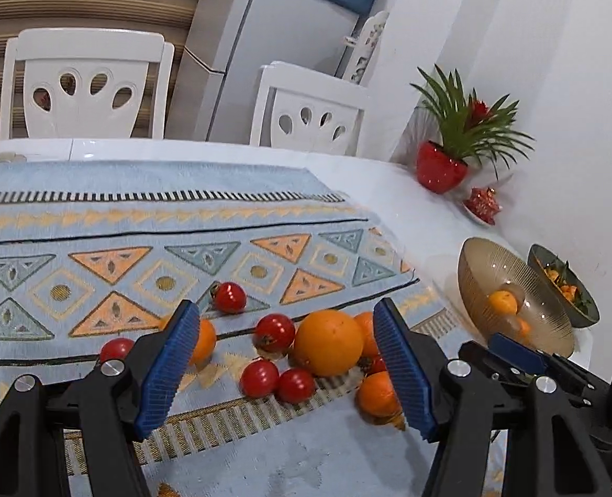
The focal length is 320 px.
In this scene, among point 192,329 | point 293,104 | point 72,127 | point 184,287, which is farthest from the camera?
point 293,104

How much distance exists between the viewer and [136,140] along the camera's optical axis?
1.536 feet

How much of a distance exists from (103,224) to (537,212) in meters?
0.977

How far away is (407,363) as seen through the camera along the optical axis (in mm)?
87

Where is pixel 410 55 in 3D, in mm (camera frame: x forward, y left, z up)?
(782, -314, 549)

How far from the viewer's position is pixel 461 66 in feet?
2.559

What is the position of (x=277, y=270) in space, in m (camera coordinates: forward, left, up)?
(0.353, 0.031, -0.024)

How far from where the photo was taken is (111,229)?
288 millimetres

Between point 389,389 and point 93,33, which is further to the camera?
point 93,33

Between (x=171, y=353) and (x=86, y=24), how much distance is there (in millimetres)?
1748

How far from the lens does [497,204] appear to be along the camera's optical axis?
2.532 feet

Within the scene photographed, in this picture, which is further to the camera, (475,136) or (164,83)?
(475,136)

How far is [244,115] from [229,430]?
3.831ft

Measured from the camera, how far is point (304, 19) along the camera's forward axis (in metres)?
0.983

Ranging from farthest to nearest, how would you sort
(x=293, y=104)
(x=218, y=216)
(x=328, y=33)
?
(x=328, y=33) > (x=293, y=104) > (x=218, y=216)

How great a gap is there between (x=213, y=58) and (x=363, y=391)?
1128 millimetres

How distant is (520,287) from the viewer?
486 mm

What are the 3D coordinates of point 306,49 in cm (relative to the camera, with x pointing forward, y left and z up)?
(107.7, -1.0, 75.9)

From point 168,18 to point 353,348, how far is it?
172.7 cm

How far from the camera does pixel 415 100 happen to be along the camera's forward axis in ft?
2.631

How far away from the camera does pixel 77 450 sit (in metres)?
0.140

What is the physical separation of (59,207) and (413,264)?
48.2 centimetres

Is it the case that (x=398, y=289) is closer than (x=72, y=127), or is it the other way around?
(x=398, y=289)
